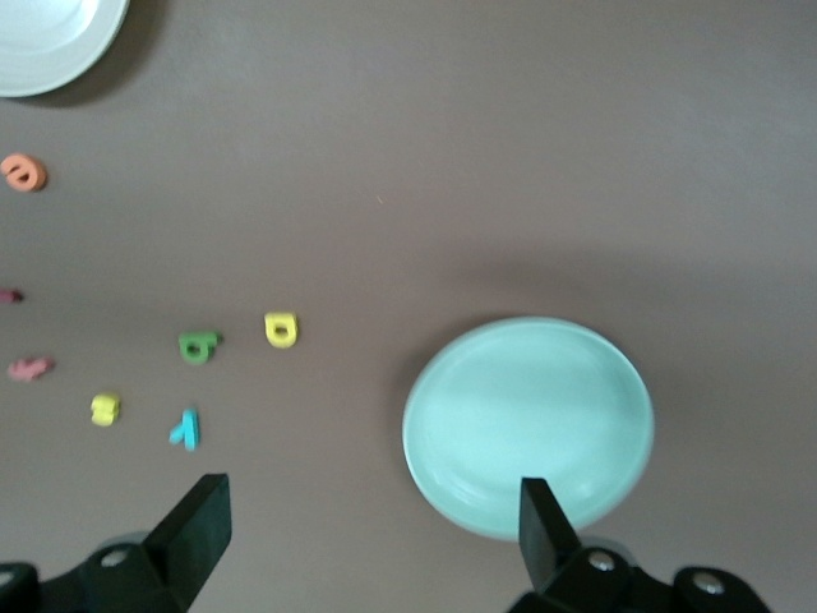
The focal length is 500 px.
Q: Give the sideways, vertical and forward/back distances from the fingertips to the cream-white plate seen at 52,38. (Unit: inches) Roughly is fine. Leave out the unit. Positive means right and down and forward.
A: (-9, -9, 8)
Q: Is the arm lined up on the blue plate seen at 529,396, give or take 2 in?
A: no
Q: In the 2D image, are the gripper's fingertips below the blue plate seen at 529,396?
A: yes
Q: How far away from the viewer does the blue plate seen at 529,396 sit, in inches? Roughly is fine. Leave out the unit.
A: 16
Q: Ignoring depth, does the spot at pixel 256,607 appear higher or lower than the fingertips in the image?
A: lower
